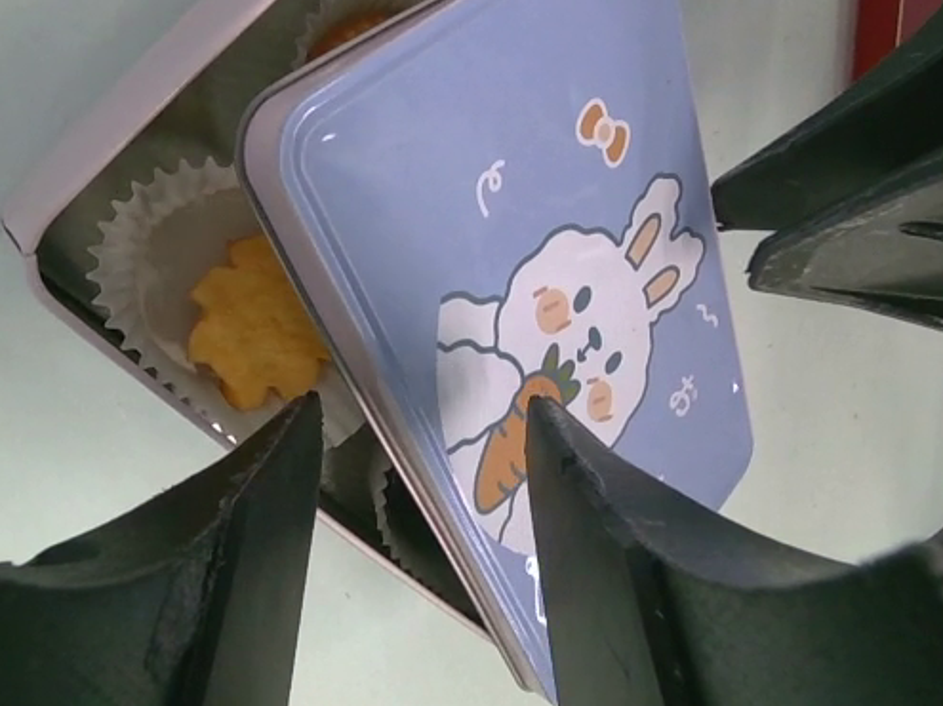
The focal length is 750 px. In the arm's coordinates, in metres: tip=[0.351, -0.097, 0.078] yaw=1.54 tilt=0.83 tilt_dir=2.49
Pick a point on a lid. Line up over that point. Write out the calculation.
Lid: at (481, 193)
Going straight down, the gripper lands at: (420, 410)
Error right in the image ≈ 0.015 m
Error up in the image ≈ 0.042 m
Image right, in the arm's axes = (cos(yaw), sin(yaw)) = (cos(1.54), sin(1.54)) = (0.031, 1.000)
Image up, in the arm's axes = (-sin(yaw), cos(yaw)) = (-1.000, 0.031)
Move = error right × image right + error up × image up = 0.015 × (0.031, 1.000) + 0.042 × (-1.000, 0.031) = (-0.042, 0.016) m
Goal = tip + move = (0.351, -0.097) + (-0.042, 0.016) = (0.309, -0.081) m
Length of the move = √((-0.042)² + 0.016²) = 0.045 m
Lined up to begin with (within 0.02 m)? 0.045 ≥ 0.02, so no
